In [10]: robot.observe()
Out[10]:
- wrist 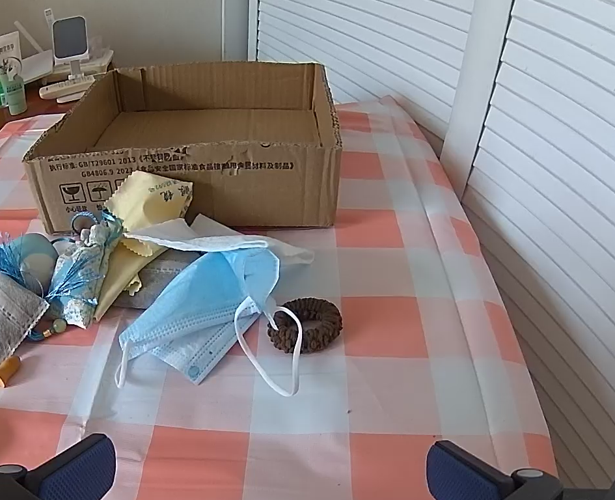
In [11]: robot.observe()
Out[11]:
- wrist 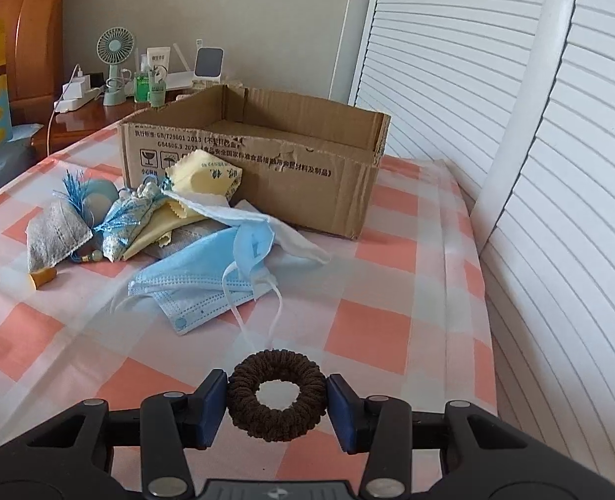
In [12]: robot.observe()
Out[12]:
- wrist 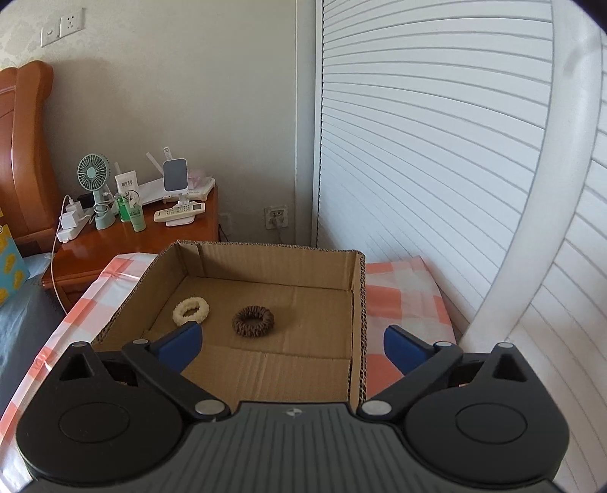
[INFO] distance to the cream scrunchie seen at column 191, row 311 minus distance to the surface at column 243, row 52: -0.343 m
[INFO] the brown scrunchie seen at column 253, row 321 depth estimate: 0.326 m
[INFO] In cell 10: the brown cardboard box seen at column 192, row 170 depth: 0.362 m
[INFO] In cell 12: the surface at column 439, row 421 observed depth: 0.049 m
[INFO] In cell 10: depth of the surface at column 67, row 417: 0.253 m
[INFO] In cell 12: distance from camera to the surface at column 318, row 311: 0.344 m
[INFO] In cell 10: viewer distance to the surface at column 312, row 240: 0.400 m
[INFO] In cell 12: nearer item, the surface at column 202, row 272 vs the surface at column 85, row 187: the surface at column 202, row 272
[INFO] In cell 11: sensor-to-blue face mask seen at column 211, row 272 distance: 0.252 m
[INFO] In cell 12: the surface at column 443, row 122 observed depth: 0.325 m
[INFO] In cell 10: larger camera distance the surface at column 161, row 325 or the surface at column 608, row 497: the surface at column 161, row 325
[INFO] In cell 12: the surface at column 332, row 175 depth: 0.803 m
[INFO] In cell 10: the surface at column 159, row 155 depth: 0.353 m
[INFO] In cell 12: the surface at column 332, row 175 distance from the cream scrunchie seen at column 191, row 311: 0.612 m
